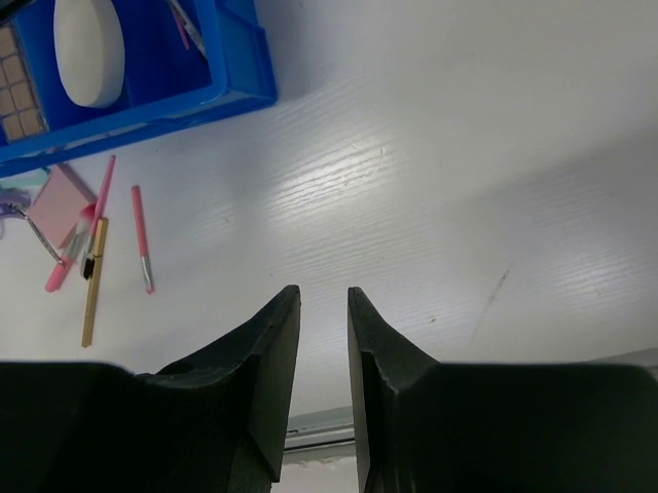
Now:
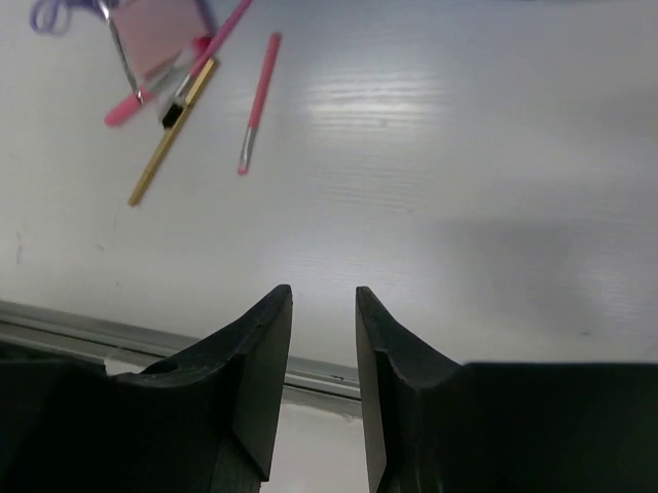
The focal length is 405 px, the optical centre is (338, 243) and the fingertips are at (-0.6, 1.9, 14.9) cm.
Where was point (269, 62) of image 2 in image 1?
[138, 206]
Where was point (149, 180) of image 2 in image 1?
[91, 322]
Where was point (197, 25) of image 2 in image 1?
[82, 199]
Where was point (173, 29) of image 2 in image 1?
[67, 208]
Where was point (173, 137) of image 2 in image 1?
[96, 284]
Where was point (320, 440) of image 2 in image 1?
out of view
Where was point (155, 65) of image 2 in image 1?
[65, 237]
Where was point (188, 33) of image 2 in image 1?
[77, 207]
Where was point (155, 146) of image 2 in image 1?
[86, 295]
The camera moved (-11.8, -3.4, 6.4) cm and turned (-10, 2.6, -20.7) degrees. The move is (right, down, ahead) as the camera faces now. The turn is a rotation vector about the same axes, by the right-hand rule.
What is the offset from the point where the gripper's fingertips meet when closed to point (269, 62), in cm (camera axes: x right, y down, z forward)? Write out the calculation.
In image 1: (138, 206)
Lens distortion: small
Without the rotation = (138, 206) rotated by (10, -2.6, 20.7) degrees = (146, 55)
Parallax in x = 146 - 269 = -123 px
Pixels from centre = 146 - 338 = -192 px
Depth = (focal length * move right - pixels from centre * move ahead) / parallax = (405 * (-11.8) - (-192) * 6.4) / (-123) = (-4779 - (-1228.8)) / (-123) = -3550.2 / (-123) = 28.9 cm
Right of the camera ~ -4.9 cm
Down from the camera ~ -13.1 cm
From the fingertips = (right, down, depth) - fingertips = (-4.9, -13.1, 28.9) - (-0.6, 1.9, 14.9) = (-4.3, -15.0, 14.0) cm
Would closing now pinch that exact spot? no
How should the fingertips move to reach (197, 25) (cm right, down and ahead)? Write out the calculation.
In image 1: (82, 199)
Lens distortion: small
Without the rotation = (82, 199) rotated by (10, -2.6, 20.7) degrees = (89, 24)
Parallax in x = 89 - 197 = -108 px
Pixels from centre = 89 - 338 = -249 px
Depth = (focal length * move right - pixels from centre * move ahead) / parallax = (405 * (-11.8) - (-249) * 6.4) / (-108) = (-4779 - (-1593.6)) / (-108) = -3185.4 / (-108) = 29.5 cm
Right of the camera ~ -10.3 cm
Down from the camera ~ -16.1 cm
From the fingertips = (right, down, depth) - fingertips = (-10.3, -16.1, 29.5) - (-0.6, 1.9, 14.9) = (-9.7, -18.0, 14.6) cm
Would closing now pinch that exact spot? no
